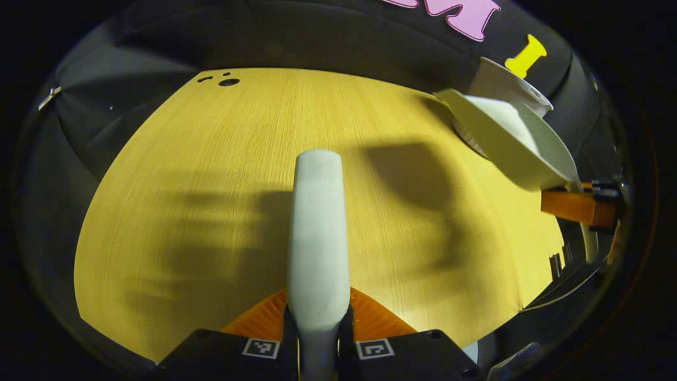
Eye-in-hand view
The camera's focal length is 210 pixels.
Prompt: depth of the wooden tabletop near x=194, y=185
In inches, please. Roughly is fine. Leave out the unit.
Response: 9

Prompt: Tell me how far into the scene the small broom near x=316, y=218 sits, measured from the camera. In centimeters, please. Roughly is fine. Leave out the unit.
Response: 12

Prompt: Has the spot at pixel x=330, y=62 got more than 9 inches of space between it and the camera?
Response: yes

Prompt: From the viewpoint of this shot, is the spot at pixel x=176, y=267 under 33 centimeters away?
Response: yes

